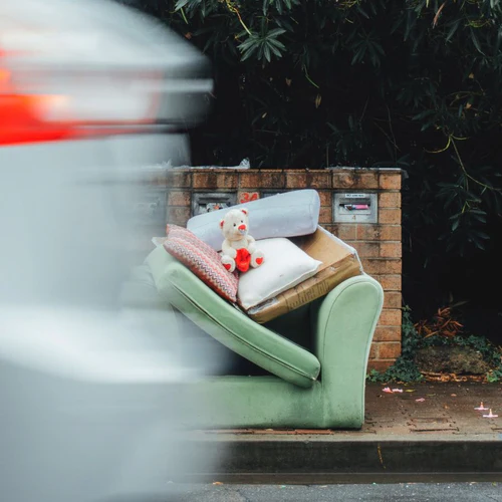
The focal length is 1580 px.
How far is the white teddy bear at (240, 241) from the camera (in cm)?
895.2
